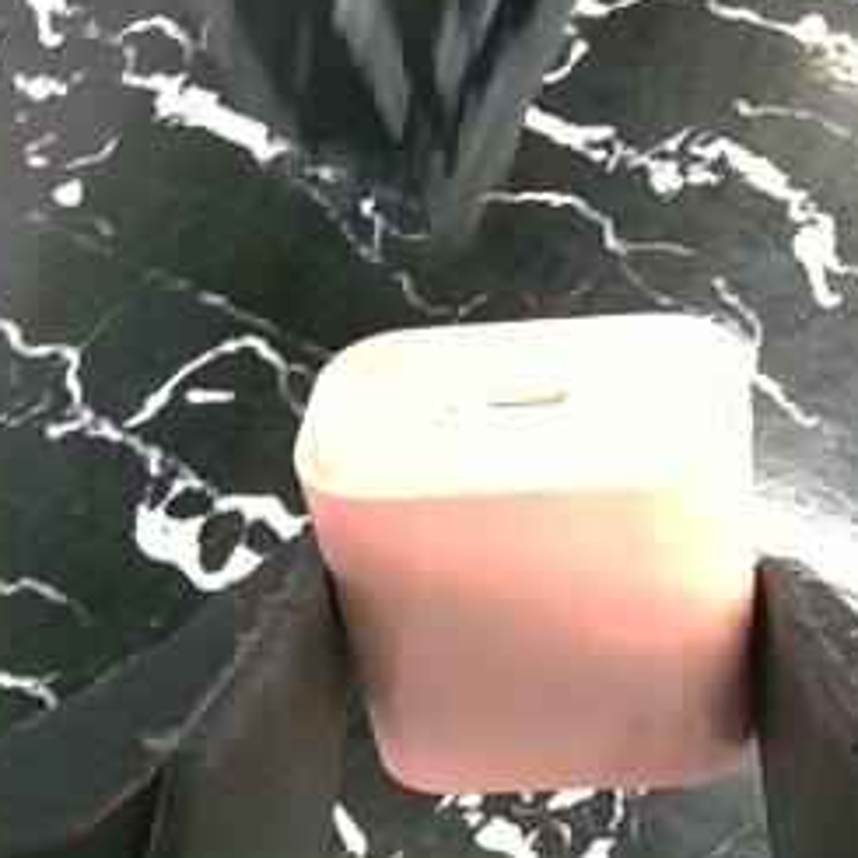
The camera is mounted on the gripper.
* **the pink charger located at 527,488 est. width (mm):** 40
